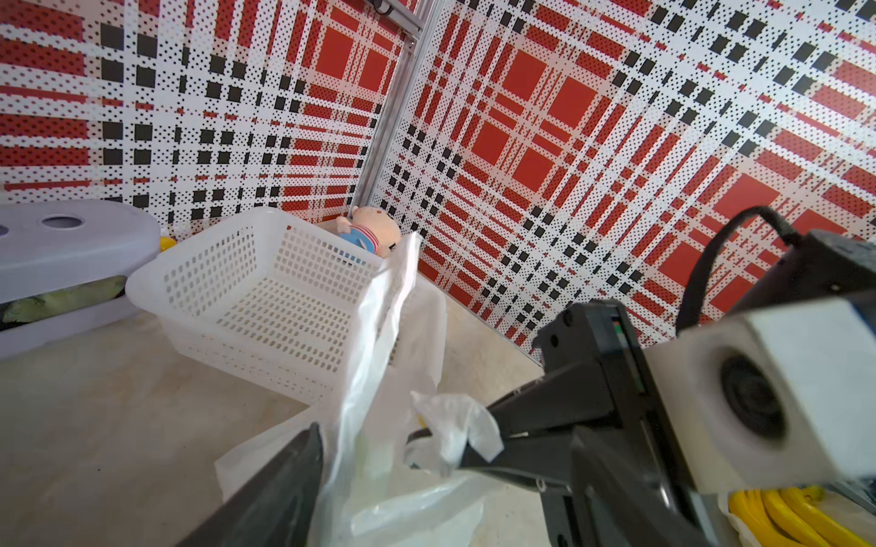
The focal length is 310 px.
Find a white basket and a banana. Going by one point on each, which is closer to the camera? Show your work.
White basket: pixel (253, 291), depth: about 49.9 cm
Banana: pixel (780, 511), depth: about 59.8 cm
Compare the depths: 49.9 < 59.8
Answer: white basket
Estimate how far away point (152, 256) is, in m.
0.369
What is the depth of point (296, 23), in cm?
48.0
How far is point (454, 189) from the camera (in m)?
0.776
